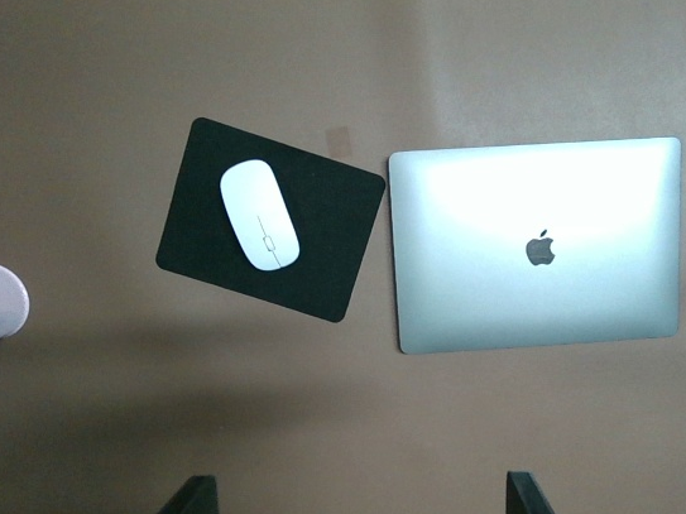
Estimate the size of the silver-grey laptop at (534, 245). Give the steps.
Real span ≈ 30.2 cm
Edges: (394, 253), (678, 238)
Span in the image = √((678 − 394)² + (253 − 238)²) = 284 px
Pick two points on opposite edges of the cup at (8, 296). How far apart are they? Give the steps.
Real span ≈ 6.9 cm
Edges: (8, 269), (8, 335)
Span in the image = 335 − 269 = 66 px
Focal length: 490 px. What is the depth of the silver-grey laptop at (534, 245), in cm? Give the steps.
Depth = focal length × real span ÷ span in the image = 490 × 30.2 ÷ 284 = 52.1 cm
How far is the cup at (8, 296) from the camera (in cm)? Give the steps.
Depth = focal length × real span ÷ span in the image = 490 × 6.9 ÷ 66 = 51.2 cm
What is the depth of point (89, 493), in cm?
54.9
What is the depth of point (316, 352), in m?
0.531
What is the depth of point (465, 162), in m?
0.499
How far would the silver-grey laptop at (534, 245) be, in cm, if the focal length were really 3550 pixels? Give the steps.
Depth = focal length × real span ÷ span in the image = 3550 × 30.2 ÷ 284 = 377.5 cm
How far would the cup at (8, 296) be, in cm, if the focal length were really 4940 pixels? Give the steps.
Depth = focal length × real span ÷ span in the image = 4940 × 6.9 ÷ 66 = 516.5 cm
